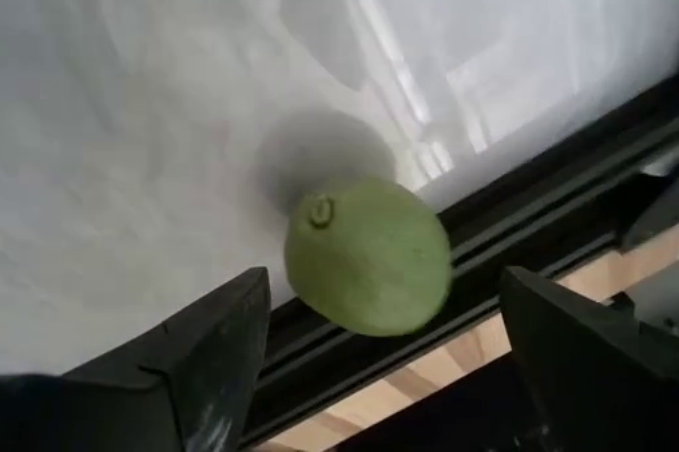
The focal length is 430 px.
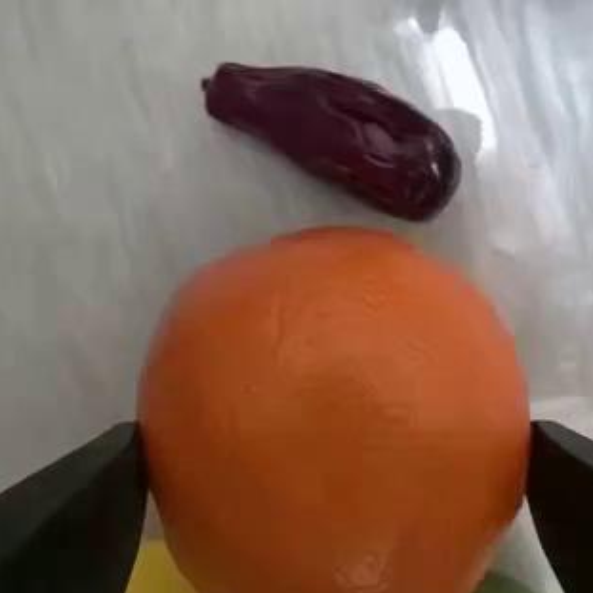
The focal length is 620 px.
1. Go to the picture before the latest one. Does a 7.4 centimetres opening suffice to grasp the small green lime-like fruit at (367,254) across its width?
yes
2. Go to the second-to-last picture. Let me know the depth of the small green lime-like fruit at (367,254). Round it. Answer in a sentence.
In camera coordinates, the small green lime-like fruit at (367,254) has a depth of 12 centimetres.
